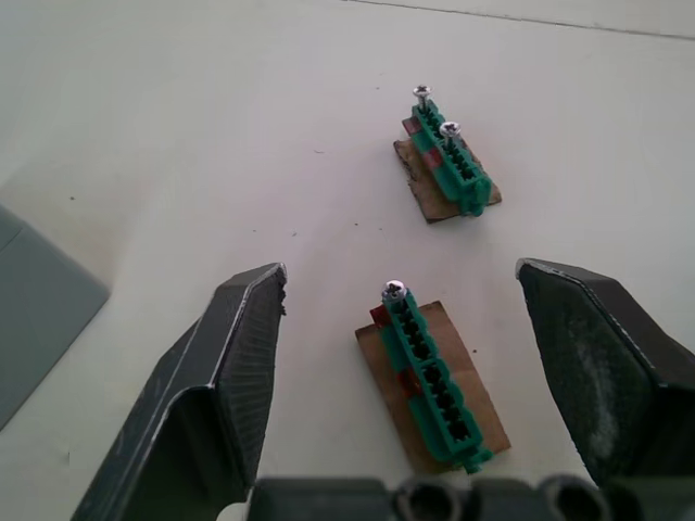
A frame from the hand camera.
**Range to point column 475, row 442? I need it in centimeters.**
The depth is 9.2 centimeters.

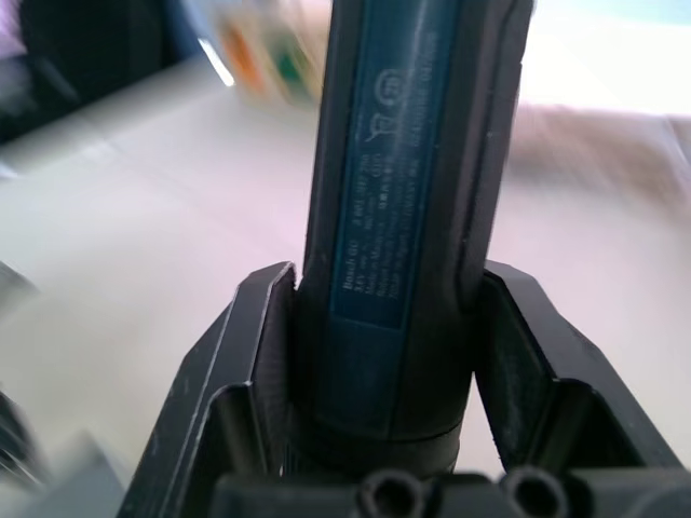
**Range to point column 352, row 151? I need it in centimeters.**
The depth is 6.9 centimeters.

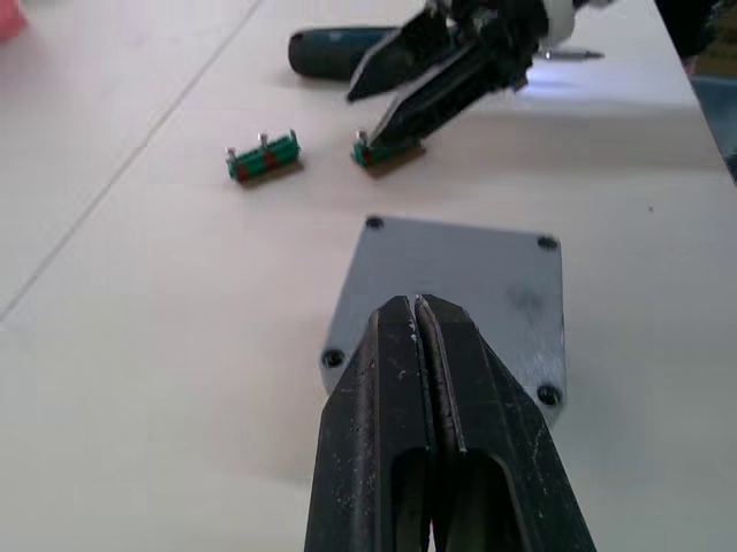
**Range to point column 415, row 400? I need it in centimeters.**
The depth is 6.2 centimeters.

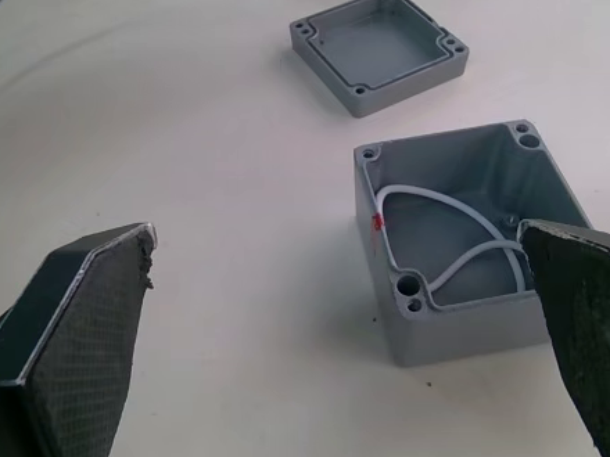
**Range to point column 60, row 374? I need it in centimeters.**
The depth is 6.5 centimeters.

